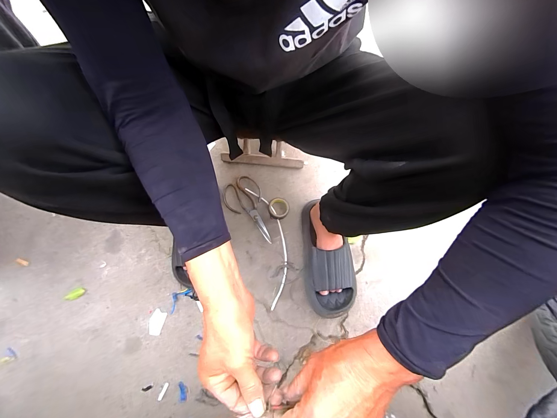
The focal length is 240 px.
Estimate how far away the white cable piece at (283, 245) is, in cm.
65.6
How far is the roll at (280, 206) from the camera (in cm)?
66.7
